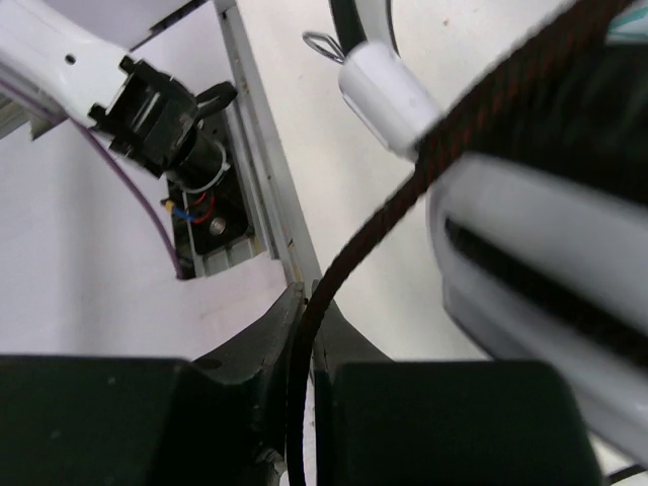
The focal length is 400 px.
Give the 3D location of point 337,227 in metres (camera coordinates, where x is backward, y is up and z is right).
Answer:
(-0.376, 0.020, 0.013)

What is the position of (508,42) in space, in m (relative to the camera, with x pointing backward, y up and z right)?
(-0.370, 0.195, 0.174)

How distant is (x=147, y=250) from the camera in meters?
0.47

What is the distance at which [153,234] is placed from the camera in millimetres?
470

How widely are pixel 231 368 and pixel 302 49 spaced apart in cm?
47.9

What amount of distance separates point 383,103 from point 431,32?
1.226 feet

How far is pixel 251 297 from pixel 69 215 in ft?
1.11

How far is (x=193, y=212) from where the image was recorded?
0.44m

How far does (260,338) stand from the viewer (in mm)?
92

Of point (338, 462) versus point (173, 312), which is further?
point (173, 312)

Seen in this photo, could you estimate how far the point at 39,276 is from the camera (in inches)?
20.80

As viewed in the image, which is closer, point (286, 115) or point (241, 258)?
point (241, 258)

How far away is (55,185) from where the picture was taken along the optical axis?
0.58 meters

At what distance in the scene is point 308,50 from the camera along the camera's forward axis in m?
0.47

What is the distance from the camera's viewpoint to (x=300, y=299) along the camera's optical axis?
0.415ft

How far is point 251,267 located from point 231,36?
357 millimetres

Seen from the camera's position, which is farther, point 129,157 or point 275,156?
point 275,156

